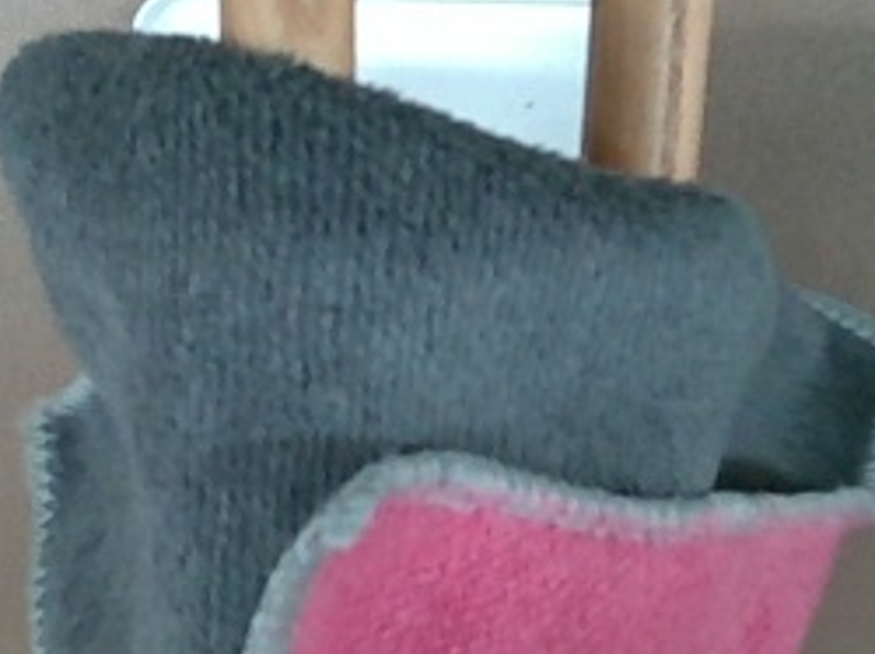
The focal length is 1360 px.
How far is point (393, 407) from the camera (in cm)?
14.4
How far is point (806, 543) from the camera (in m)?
0.179
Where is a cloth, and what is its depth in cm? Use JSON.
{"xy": [411, 452], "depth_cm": 14.5}
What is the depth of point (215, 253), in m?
0.139
